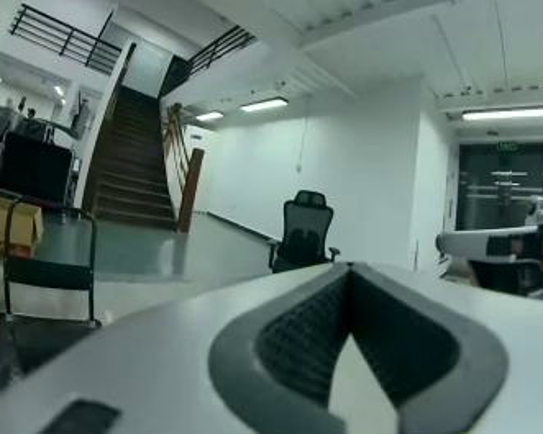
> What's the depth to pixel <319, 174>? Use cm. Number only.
357.1
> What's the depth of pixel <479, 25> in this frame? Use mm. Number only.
1185
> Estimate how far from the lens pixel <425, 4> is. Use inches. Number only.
43.4
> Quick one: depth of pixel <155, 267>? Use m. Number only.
2.384
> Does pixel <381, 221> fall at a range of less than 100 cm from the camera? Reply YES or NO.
NO
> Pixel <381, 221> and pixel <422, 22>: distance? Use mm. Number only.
2247
